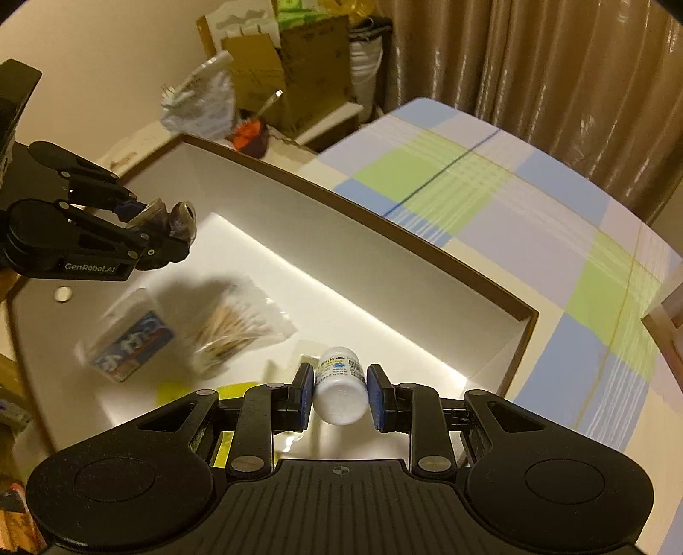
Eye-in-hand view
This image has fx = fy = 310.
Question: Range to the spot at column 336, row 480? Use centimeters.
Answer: 5.2 cm.

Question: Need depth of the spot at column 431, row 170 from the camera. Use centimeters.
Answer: 37.3 cm.

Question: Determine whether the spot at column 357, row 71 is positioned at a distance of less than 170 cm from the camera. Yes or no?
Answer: Yes.

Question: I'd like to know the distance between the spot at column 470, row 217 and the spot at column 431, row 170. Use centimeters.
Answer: 9.0 cm.

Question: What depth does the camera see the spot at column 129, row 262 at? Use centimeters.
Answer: 15.0 cm.

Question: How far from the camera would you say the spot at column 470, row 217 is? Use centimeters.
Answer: 32.8 cm.

